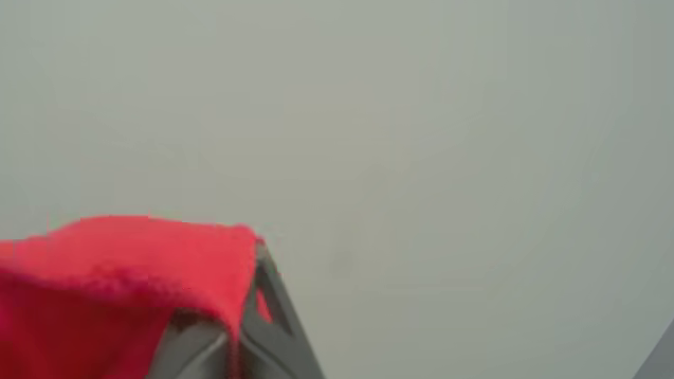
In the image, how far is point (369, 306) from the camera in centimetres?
63.3

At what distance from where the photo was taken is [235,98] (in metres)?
0.596

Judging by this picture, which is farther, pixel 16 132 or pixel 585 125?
pixel 16 132

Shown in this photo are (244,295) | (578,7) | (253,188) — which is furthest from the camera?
(253,188)

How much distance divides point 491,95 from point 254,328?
51.8 cm

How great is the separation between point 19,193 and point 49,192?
0.173 ft

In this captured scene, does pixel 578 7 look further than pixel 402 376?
No

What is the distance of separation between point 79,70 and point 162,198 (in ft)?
0.634

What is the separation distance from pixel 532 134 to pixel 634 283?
18.2 centimetres

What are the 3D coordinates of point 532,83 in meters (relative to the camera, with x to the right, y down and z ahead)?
(0.183, -0.101, 0.557)

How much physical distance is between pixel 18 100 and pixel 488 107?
57.4 cm

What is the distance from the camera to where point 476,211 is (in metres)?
0.594

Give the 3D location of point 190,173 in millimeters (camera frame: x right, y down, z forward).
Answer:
(-178, -21, 624)

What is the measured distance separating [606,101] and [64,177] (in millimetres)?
623

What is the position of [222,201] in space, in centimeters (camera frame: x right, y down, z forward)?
(-13.9, 1.5, 62.8)

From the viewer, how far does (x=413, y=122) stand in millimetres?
579

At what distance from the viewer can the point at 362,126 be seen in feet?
1.924

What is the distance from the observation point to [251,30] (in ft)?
1.881

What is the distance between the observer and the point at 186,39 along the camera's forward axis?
0.585 m

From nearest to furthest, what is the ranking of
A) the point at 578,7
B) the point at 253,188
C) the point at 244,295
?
the point at 244,295
the point at 578,7
the point at 253,188

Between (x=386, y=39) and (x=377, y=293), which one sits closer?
(x=386, y=39)

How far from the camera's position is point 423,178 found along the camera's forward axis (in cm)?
59.2

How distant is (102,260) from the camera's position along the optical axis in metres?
0.099
